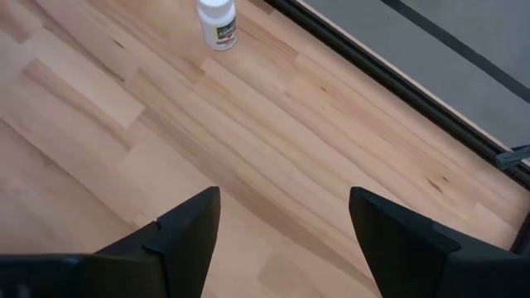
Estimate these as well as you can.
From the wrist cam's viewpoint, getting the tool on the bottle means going up.
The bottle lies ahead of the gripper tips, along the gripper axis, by 12 in.
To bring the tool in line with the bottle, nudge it left.
